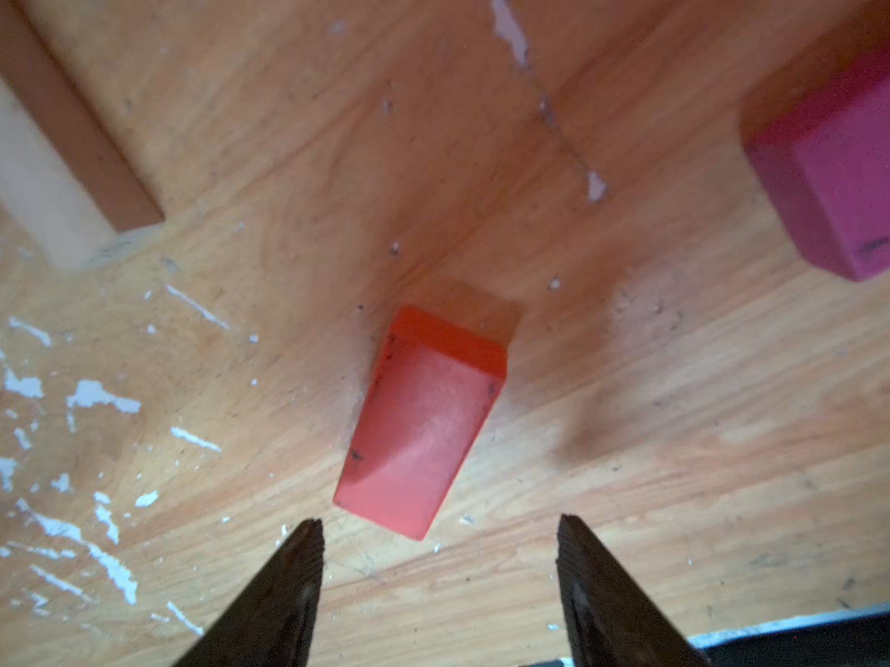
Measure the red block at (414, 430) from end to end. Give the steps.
Physical size ≈ 6.2 cm
Edge pixels: (374, 523), (459, 327)
Size in the image = √((459 - 374)² + (523 - 327)²) = 214 px
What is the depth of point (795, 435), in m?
0.097
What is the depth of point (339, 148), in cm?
8.8
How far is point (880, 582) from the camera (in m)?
0.110
